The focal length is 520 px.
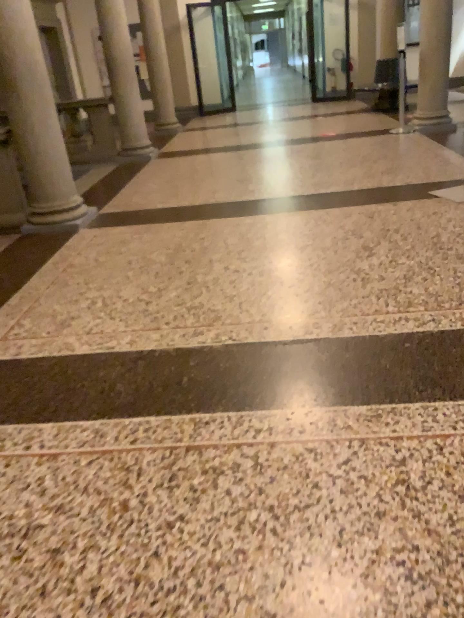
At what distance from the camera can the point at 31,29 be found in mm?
4090

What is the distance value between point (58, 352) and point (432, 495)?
73.3 inches

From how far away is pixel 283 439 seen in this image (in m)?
1.86

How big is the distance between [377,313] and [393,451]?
99 centimetres

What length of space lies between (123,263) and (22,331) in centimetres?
101

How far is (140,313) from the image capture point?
9.59 ft

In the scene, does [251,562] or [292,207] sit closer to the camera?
[251,562]

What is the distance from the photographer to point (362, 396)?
6.70ft

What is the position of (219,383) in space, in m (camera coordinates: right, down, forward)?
(-0.05, 0.35, 2.23)

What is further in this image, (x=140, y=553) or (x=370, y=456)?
(x=370, y=456)

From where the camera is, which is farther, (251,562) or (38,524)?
(38,524)

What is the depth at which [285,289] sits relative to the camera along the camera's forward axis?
3.00 m

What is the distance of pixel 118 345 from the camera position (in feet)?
8.62

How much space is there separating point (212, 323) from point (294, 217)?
1.89 meters

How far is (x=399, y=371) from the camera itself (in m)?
2.17

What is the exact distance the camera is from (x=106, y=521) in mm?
1620

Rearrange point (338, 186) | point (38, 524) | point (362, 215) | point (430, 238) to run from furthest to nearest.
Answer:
1. point (338, 186)
2. point (362, 215)
3. point (430, 238)
4. point (38, 524)

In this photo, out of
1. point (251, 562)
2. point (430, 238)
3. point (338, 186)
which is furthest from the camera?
point (338, 186)

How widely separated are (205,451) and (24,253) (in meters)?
3.01

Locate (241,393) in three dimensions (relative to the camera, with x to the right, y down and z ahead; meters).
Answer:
(0.04, 0.38, 2.14)

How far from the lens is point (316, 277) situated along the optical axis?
3.11 meters

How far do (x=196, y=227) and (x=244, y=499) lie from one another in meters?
2.99

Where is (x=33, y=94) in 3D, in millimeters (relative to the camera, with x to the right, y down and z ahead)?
(-1603, -1695, 4219)
